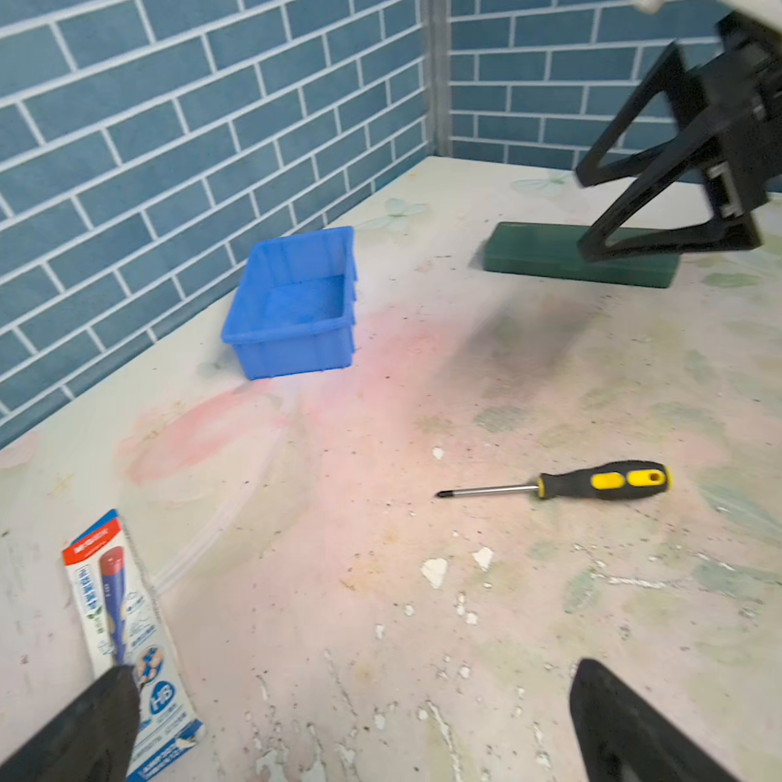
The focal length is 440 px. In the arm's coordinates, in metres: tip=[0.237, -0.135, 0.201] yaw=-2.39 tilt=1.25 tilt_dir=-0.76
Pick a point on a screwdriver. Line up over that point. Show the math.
Screwdriver: at (629, 479)
Where the gripper would land: (424, 776)
Error right in the picture: about 0.159 m
Error up in the picture: about 0.145 m
Picture right, in the arm's axes = (cos(yaw), sin(yaw)) = (cos(-2.39), sin(-2.39)) = (-0.731, -0.683)
Picture up, in the arm's axes = (-sin(yaw), cos(yaw)) = (0.683, -0.731)
Move = error right * picture right + error up * picture up = 0.159 * (-0.731, -0.683) + 0.145 * (0.683, -0.731) = (-0.017, -0.215) m
Goal = tip + move = (0.237, -0.135) + (-0.017, -0.215) = (0.220, -0.350) m
Length of the move = sqrt((-0.017)^2 + (-0.215)^2) = 0.216 m
Lined up before the move (within 0.02 m)? 0.216 >= 0.02, so no
